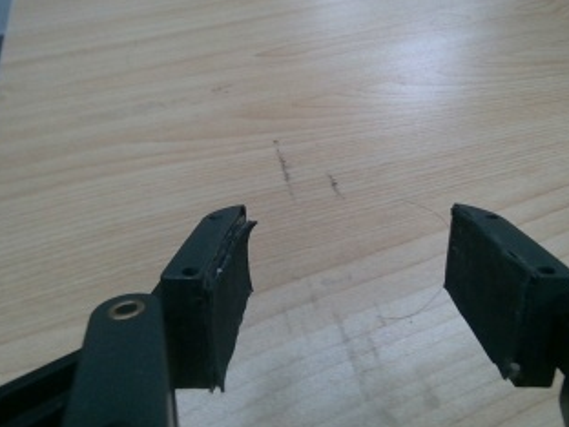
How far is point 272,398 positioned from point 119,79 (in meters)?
0.210

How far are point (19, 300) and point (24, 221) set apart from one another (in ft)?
0.135

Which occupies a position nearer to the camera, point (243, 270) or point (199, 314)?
point (199, 314)

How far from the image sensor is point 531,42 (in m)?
0.253

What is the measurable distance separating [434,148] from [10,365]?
0.207m

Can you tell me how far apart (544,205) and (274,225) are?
126 mm

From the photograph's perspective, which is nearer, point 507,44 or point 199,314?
point 199,314

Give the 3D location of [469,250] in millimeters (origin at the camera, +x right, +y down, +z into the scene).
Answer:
(44, 9, 92)

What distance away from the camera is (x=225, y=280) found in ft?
0.262

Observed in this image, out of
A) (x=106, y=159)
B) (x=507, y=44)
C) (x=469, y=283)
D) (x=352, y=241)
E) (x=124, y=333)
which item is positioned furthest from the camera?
(x=507, y=44)

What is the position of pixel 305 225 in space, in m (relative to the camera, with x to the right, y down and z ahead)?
(0.010, 0.005, 0.179)

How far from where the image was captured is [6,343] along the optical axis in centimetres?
15.6

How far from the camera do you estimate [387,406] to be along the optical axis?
133mm

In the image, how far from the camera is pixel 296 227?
179 mm

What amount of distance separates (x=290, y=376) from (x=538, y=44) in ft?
0.864

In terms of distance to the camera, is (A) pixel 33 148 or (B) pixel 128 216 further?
(A) pixel 33 148

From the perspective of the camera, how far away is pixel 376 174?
19.4cm

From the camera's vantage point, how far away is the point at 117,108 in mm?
234

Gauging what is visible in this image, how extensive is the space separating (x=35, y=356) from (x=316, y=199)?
0.128 meters

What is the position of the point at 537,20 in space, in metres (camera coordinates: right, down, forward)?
(0.180, -0.137, 0.268)

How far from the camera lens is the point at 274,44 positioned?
0.265 meters

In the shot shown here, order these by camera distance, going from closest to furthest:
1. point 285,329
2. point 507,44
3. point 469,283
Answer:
point 469,283, point 285,329, point 507,44

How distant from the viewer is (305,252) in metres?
0.170
